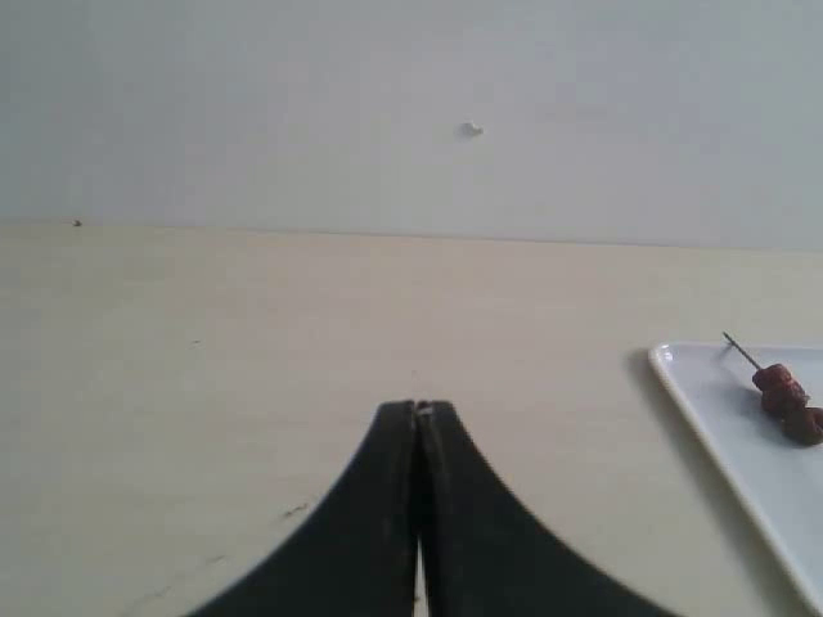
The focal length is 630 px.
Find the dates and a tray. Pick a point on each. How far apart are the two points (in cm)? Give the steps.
Dates: at (787, 400), depth ≈ 47.3 cm
Tray: at (733, 424), depth ≈ 47.3 cm
Offset in the image plane ≈ 4.4 cm
Depth offset = 47.3 - 47.3 = 0.0 cm
Total distance = √(offset in the image plane² + depth offset²) = √(4.4² + 0.0²) = 4.4 cm
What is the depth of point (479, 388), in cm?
48.5
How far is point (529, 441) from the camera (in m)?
0.44
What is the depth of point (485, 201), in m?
0.68
